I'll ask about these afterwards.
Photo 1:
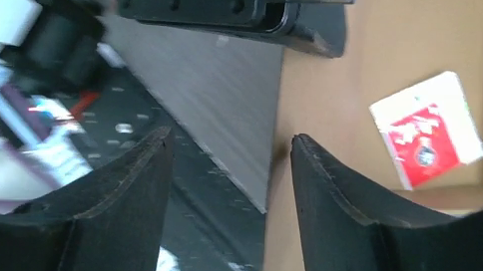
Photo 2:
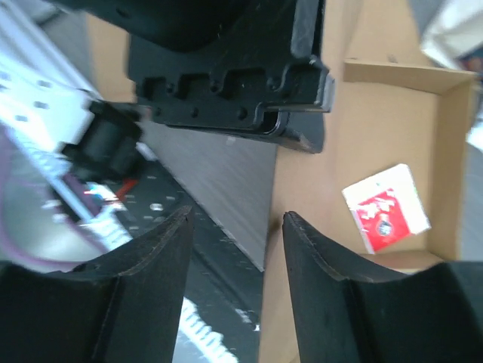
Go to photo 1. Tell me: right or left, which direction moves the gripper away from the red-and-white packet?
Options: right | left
left
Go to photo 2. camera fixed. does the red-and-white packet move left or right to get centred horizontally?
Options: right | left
left
